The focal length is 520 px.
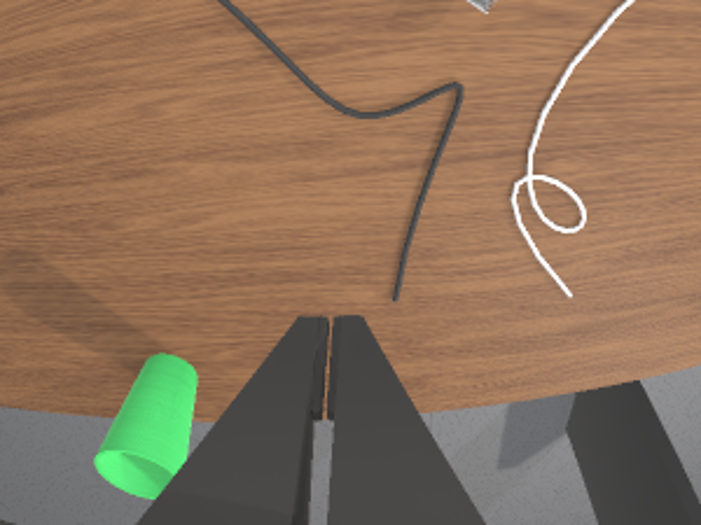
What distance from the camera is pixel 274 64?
0.275 metres

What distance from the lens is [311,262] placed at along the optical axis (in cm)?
35.3

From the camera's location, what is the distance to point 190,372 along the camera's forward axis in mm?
410

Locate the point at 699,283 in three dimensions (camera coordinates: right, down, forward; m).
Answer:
(0.293, 0.026, 0.370)

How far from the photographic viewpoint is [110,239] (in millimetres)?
344

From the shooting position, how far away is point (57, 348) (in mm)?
413

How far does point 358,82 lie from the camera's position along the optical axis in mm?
281

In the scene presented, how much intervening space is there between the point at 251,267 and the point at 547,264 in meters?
0.209

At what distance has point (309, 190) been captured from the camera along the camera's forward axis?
321 mm

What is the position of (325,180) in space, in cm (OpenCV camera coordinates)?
(-1.5, -5.0, 31.7)

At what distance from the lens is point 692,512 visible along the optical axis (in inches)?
38.94
